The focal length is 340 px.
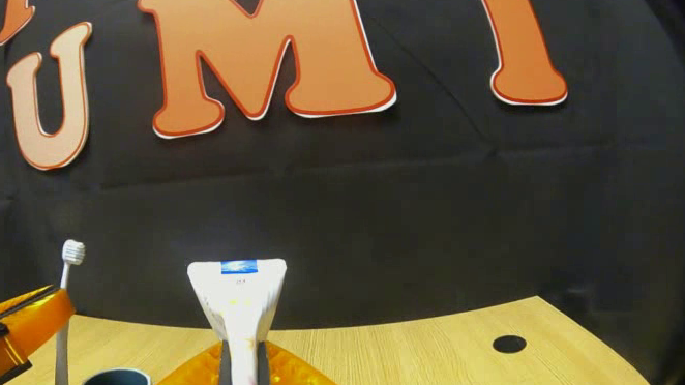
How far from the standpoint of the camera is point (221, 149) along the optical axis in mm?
440

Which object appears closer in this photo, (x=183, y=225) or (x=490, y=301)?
(x=183, y=225)

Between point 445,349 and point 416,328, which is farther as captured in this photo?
point 416,328

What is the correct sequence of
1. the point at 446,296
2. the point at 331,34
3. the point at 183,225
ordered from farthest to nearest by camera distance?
the point at 446,296
the point at 183,225
the point at 331,34

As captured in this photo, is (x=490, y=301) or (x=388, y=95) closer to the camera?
(x=388, y=95)

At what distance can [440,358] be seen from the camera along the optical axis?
407 millimetres

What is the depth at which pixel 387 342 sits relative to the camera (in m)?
0.466

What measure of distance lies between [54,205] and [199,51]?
0.434 metres

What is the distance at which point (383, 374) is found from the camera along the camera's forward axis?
38.4 centimetres

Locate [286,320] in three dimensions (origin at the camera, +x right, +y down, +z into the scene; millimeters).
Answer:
(-83, 240, 510)

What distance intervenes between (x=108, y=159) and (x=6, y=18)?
57.6 centimetres

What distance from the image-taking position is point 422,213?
47.0 centimetres

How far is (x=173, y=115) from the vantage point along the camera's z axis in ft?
1.392

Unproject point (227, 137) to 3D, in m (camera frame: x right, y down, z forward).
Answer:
(-0.157, -0.089, 0.436)

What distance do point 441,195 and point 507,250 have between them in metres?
0.169

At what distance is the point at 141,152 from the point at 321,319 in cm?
42.2

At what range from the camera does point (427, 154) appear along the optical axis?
44.8 cm

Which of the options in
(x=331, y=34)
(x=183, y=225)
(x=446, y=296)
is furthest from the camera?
(x=446, y=296)

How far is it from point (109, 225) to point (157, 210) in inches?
4.36

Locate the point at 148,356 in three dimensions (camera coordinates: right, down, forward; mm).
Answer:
(-284, 300, 397)

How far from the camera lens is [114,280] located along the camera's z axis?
1.573 ft

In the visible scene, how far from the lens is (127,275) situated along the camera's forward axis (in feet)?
1.567

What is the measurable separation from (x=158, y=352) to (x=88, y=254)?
0.253 metres
